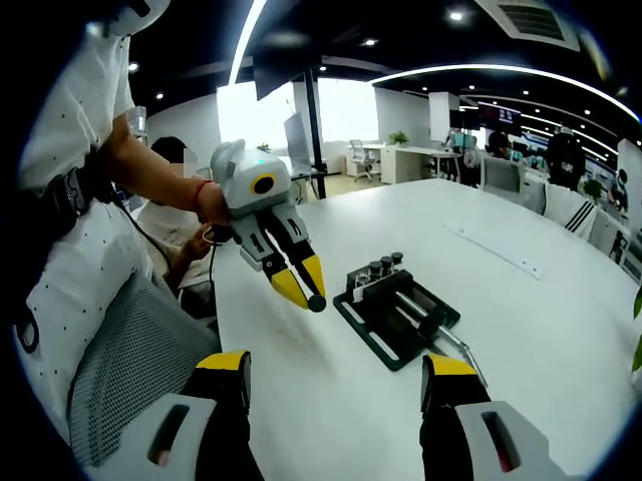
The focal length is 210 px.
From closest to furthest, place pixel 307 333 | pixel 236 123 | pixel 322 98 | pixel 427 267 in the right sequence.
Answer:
pixel 307 333 < pixel 427 267 < pixel 236 123 < pixel 322 98

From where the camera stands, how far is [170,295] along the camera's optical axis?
0.992 feet

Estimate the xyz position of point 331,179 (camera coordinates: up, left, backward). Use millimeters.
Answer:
(1672, -29, -4532)

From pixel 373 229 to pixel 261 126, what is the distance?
4356mm

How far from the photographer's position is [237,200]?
21.0 centimetres

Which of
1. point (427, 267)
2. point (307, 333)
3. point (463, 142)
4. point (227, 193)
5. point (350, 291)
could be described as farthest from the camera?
point (463, 142)

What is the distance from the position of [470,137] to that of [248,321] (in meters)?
4.273

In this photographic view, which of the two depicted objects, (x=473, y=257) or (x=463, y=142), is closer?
(x=473, y=257)

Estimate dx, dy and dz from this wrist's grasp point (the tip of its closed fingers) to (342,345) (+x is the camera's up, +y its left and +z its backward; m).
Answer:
(-0.057, -0.012, -0.138)

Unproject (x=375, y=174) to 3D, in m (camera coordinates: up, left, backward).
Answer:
(1.743, -0.985, -4.329)

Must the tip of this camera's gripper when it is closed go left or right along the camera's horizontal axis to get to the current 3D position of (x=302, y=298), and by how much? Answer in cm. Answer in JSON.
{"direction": "left", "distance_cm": 3.3}

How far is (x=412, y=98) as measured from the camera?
4.560m

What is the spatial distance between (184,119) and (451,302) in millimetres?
4927

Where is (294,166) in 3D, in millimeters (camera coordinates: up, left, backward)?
(427, 173, -959)

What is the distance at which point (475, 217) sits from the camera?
1.911ft

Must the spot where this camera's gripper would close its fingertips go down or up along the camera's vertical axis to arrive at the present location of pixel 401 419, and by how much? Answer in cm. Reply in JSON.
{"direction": "down", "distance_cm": 11.1}

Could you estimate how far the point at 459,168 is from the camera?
3407 millimetres

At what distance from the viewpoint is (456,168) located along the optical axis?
3.432 metres

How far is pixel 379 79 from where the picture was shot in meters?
3.814

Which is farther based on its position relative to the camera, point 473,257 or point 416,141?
point 416,141

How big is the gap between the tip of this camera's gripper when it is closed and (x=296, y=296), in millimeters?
100

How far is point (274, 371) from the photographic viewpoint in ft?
0.761

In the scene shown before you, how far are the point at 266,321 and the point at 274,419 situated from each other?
15.7cm

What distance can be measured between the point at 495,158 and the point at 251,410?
2.223m

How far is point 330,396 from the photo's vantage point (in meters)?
0.201

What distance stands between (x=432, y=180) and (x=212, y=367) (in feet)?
4.082

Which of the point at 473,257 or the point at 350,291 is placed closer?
the point at 350,291
